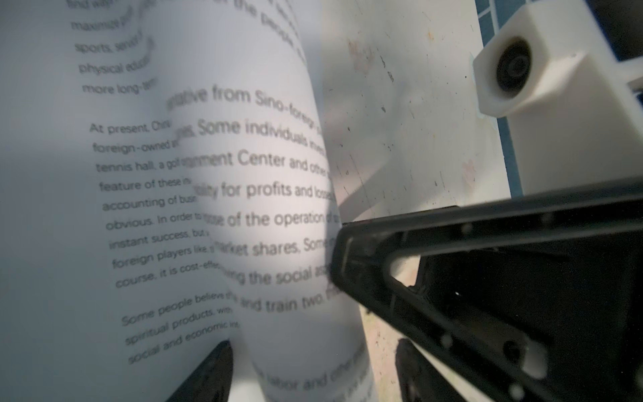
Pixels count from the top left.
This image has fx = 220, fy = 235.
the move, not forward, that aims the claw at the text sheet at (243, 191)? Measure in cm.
left by 1.9 cm, up by 6.5 cm
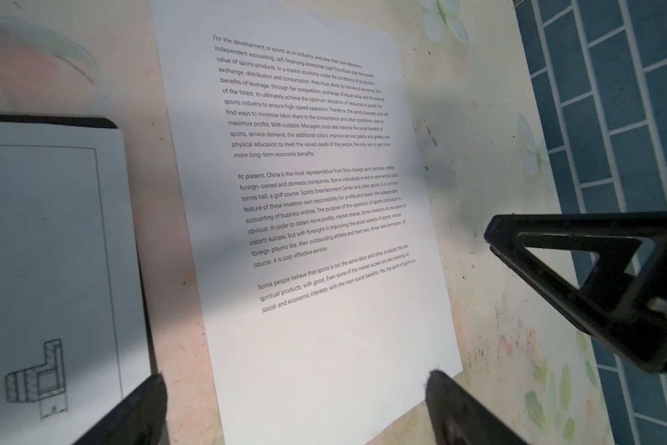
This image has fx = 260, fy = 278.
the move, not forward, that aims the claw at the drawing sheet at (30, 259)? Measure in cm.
left by 11.1 cm, up by 2.7 cm
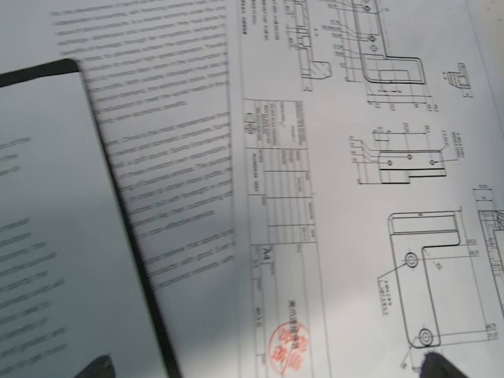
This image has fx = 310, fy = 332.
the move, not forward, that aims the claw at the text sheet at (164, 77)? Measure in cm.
left by 5.7 cm, up by 5.9 cm
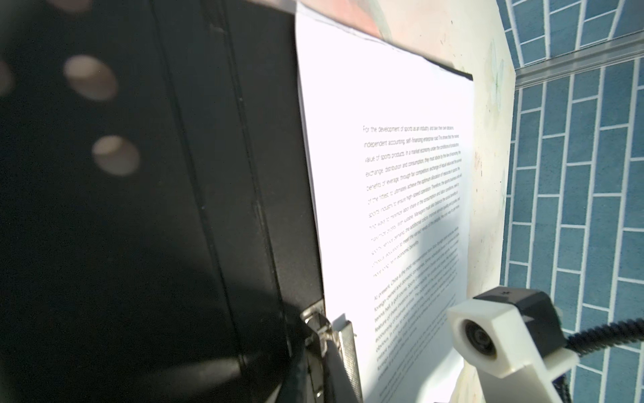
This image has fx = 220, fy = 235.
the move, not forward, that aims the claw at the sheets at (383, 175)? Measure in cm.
right by 4.3 cm, up by 4.9 cm
